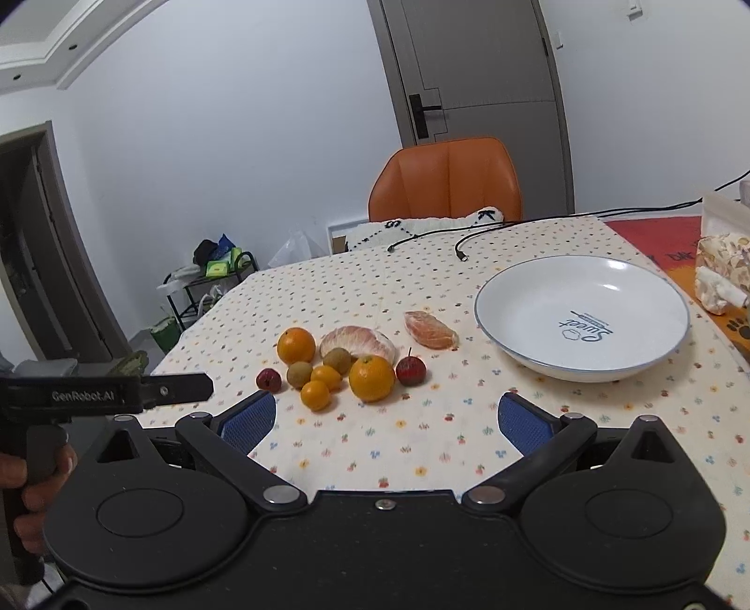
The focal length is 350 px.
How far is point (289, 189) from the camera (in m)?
1.802
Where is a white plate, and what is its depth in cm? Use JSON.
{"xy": [576, 318], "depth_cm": 31.0}
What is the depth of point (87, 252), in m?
1.936
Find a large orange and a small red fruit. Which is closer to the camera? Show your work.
Large orange: at (295, 346), depth ~ 34.7 cm
Small red fruit: at (410, 369), depth ~ 29.2 cm
Compare the depths: 29.2 < 34.7
Closer to the camera: small red fruit
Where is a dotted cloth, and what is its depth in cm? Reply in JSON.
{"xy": [433, 435], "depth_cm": 24.2}
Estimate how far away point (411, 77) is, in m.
1.454
